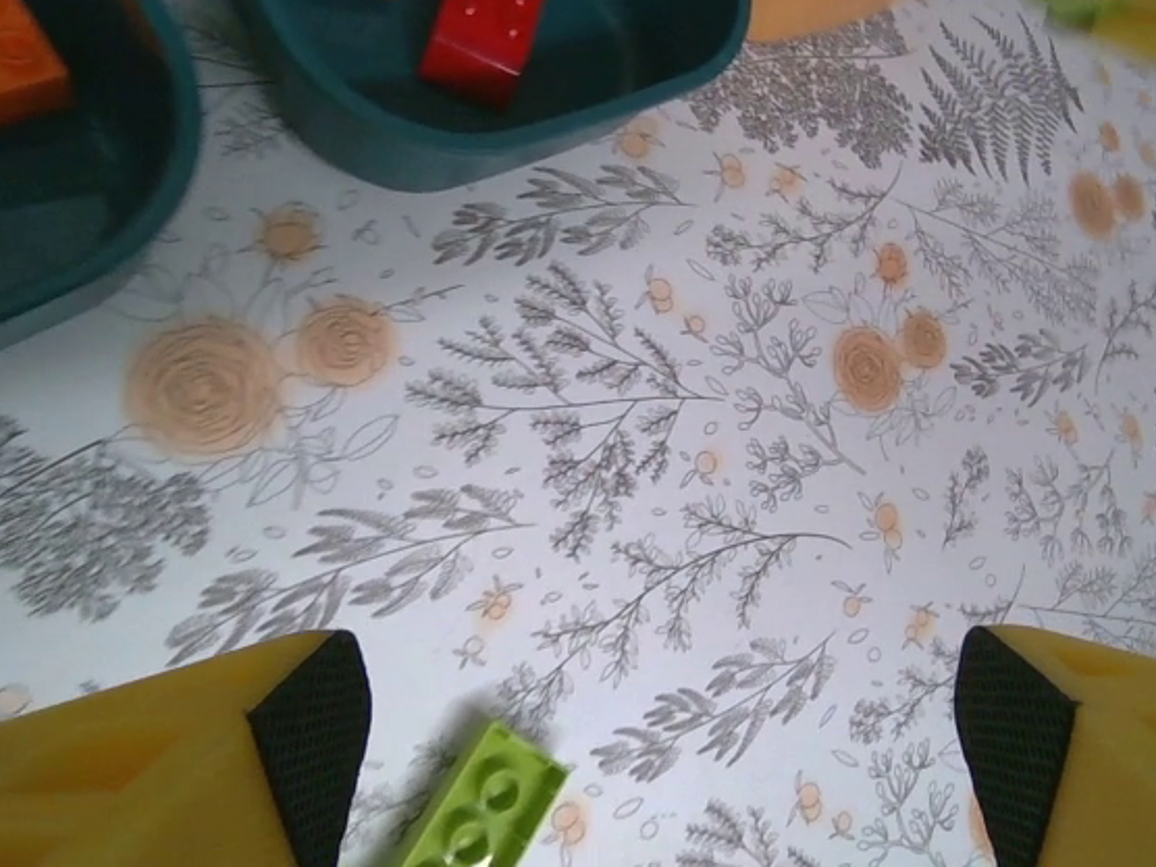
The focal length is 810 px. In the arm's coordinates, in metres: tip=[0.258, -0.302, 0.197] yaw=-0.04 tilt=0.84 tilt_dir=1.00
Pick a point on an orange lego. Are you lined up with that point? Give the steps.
Orange lego: at (21, 82)
Spot straight below the gripper: (367, 611)
Error right in the image ≈ -0.102 m
Error up in the image ≈ 0.137 m
Image right, in the arm's axes = (cos(yaw), sin(yaw)) = (cos(-0.04), sin(-0.04)) = (0.999, -0.040)
Image up, in the arm's axes = (-sin(yaw), cos(yaw)) = (0.040, 0.999)
Move = error right · image right + error up · image up = -0.102 · (0.999, -0.040) + 0.137 · (0.040, 0.999) = (-0.096, 0.141) m
Goal = tip + move = (0.258, -0.302) + (-0.096, 0.141) = (0.162, -0.161) m
Length of the move = √((-0.096)² + 0.141²) = 0.171 m
Lined up (within 0.02 m)? 0.171 ≥ 0.02, so no
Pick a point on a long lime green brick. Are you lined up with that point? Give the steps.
Long lime green brick: at (493, 803)
Spot straight below the gripper: (367, 611)
Error right in the image ≈ 0.040 m
Error up in the image ≈ -0.057 m
Image right, in the arm's axes = (cos(yaw), sin(yaw)) = (cos(-0.04), sin(-0.04)) = (0.999, -0.040)
Image up, in the arm's axes = (-sin(yaw), cos(yaw)) = (0.040, 0.999)
Move = error right · image right + error up · image up = 0.040 · (0.999, -0.040) + (-0.057) · (0.040, 0.999) = (0.038, -0.059) m
Goal = tip + move = (0.258, -0.302) + (0.038, -0.059) = (0.296, -0.361) m
Length of the move = √(0.038² + (-0.059)²) = 0.070 m
Lined up (within 0.02 m)? 0.070 ≥ 0.02, so no
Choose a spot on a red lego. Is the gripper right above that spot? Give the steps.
Red lego: at (479, 50)
Spot straight below the gripper: (367, 611)
Error right in the image ≈ 0.020 m
Error up in the image ≈ 0.185 m
Image right, in the arm's axes = (cos(yaw), sin(yaw)) = (cos(-0.04), sin(-0.04)) = (0.999, -0.040)
Image up, in the arm's axes = (-sin(yaw), cos(yaw)) = (0.040, 0.999)
Move = error right · image right + error up · image up = 0.020 · (0.999, -0.040) + 0.185 · (0.040, 0.999) = (0.027, 0.184) m
Goal = tip + move = (0.258, -0.302) + (0.027, 0.184) = (0.285, -0.118) m
Length of the move = √(0.027² + 0.184²) = 0.186 m
Lined up (within 0.02 m)? 0.186 ≥ 0.02, so no
